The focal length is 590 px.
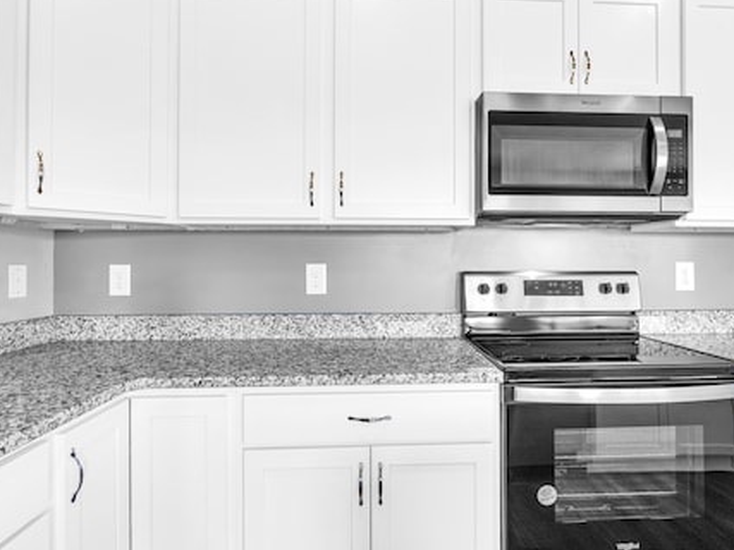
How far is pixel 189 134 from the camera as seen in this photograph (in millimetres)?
2035

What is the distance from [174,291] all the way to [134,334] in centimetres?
22

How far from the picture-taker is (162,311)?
2379 mm

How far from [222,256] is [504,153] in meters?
1.16

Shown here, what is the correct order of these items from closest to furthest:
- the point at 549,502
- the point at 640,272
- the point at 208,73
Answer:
the point at 549,502 → the point at 208,73 → the point at 640,272

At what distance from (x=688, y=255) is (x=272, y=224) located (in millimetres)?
1727

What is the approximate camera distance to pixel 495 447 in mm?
1729

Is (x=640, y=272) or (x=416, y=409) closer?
(x=416, y=409)

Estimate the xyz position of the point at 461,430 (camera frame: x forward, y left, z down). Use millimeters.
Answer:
(1725, -278, 452)

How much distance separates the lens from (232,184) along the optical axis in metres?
2.05

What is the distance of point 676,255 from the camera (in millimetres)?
2427

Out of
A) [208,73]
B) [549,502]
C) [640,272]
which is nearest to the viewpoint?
[549,502]

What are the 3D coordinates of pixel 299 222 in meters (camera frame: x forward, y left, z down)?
(2.07, 0.23, -0.18)

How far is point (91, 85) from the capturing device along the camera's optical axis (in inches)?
72.5

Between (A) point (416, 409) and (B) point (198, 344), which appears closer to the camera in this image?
(A) point (416, 409)

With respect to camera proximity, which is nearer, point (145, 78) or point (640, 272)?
point (145, 78)

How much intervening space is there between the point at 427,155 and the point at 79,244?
1407mm

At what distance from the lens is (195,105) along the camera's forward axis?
203 cm

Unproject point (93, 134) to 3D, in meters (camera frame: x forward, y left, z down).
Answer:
(1.86, 0.84, -0.43)

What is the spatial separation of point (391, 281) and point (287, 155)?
0.67 metres

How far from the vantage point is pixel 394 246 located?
239cm

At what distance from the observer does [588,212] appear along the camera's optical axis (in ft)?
6.66

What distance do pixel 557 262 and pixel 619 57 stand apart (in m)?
0.81
